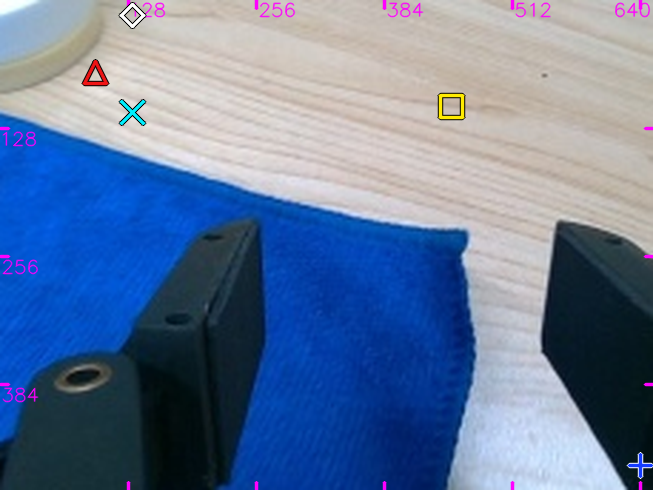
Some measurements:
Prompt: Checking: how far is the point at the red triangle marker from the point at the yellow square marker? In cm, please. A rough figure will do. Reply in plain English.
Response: Best guess: 12 centimeters.

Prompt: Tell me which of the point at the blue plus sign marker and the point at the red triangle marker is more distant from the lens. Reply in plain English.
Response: The point at the red triangle marker is further.

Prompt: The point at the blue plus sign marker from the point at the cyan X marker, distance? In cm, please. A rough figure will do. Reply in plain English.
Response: 17 centimeters or so.

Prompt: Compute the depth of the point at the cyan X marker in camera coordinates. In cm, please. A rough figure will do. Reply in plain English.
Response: Roughly 20 centimeters.

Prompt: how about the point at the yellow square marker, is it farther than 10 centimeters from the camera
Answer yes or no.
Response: yes

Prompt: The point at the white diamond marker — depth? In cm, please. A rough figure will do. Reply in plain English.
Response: That's 23 centimeters.

